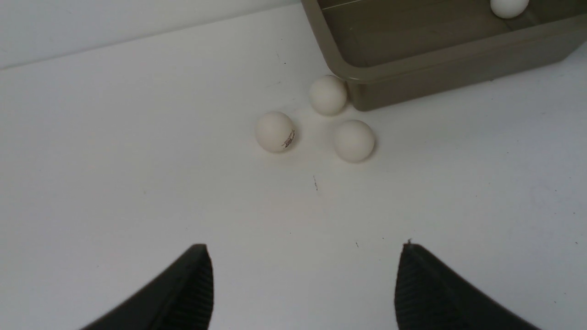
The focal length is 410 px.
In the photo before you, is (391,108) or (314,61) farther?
(314,61)

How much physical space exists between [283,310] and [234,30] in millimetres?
347

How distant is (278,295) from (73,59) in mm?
388

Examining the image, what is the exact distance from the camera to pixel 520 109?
43.3 cm

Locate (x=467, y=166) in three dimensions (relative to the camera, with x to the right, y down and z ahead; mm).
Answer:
(167, -4, 403)

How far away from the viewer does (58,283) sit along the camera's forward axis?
36.7 cm

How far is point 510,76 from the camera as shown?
45.6 cm

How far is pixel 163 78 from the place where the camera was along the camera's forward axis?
19.14 inches

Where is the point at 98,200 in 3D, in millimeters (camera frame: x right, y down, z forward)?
(-193, 30, 407)

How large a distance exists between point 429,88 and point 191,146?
25.1 centimetres

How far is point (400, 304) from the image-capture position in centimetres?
11.3

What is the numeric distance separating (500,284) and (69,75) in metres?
0.510

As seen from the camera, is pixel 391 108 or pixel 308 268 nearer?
pixel 308 268

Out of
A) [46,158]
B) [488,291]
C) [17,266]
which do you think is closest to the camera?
[488,291]

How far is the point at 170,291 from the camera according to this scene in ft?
0.289

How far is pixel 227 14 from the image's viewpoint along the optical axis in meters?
0.530

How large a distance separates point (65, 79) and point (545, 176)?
20.90 inches

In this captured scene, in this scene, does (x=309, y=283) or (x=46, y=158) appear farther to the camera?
(x=46, y=158)

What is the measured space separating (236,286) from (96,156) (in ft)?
0.685

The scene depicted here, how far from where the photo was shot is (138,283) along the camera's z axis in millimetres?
362

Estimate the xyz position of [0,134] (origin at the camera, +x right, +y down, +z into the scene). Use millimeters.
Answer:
(-325, -39, 457)

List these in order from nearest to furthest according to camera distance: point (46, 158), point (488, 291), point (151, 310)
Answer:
point (151, 310) → point (488, 291) → point (46, 158)

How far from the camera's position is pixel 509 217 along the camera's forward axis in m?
0.373
